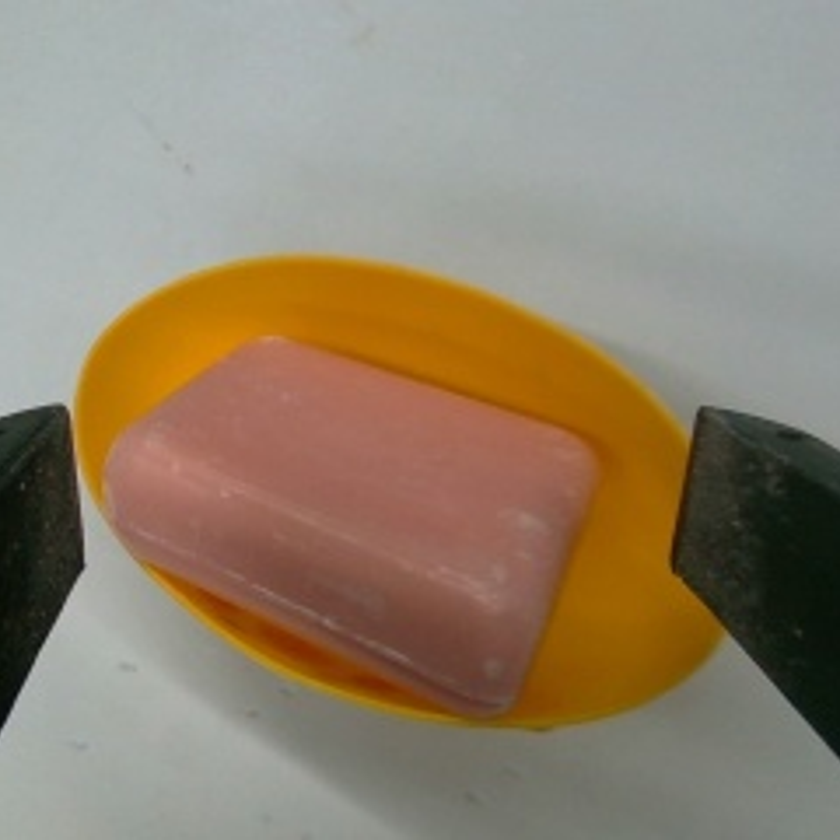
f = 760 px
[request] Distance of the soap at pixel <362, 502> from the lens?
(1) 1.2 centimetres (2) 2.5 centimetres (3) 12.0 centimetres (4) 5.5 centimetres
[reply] 3
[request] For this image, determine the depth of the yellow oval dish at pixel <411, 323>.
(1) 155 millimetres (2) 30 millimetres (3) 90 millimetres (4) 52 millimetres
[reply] 1
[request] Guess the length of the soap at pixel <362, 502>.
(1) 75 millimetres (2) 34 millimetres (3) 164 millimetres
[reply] 1
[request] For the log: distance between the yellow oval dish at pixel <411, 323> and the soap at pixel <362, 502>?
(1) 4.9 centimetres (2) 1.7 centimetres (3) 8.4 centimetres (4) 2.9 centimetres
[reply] 1
